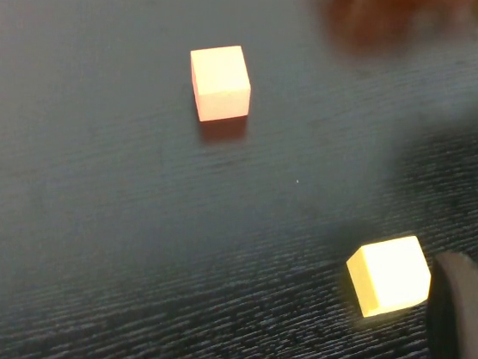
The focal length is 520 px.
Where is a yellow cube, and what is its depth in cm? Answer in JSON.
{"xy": [388, 275], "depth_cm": 30.8}
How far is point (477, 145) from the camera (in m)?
0.400
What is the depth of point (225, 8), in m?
0.442
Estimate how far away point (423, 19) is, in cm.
45.8
